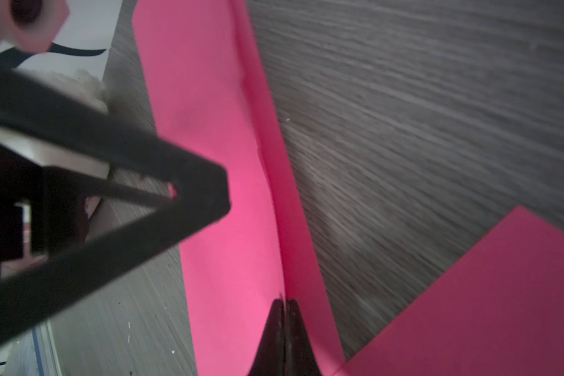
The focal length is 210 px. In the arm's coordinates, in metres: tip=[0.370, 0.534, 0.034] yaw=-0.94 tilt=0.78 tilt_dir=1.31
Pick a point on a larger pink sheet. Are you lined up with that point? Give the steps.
Larger pink sheet: at (488, 309)
Going straight down, the gripper lands at: (298, 305)
Offset right in the picture ≈ 0.068 m
Offset up in the picture ≈ 0.012 m
Picture right, in the arm's axes = (cos(yaw), sin(yaw)) = (cos(-0.94), sin(-0.94)) = (0.590, -0.808)
Picture up, in the arm's axes = (-sin(yaw), cos(yaw)) = (0.808, 0.590)
Move = offset right * picture right + offset up * picture up = 0.068 * (0.590, -0.808) + 0.012 * (0.808, 0.590) = (0.050, -0.048) m
Target = tip + move = (0.370, 0.534) + (0.050, -0.048) = (0.420, 0.486) m
Distance to move = sqrt(0.050^2 + (-0.048)^2) = 0.069 m
Lined up (within 0.02 m)? 0.069 >= 0.02, so no
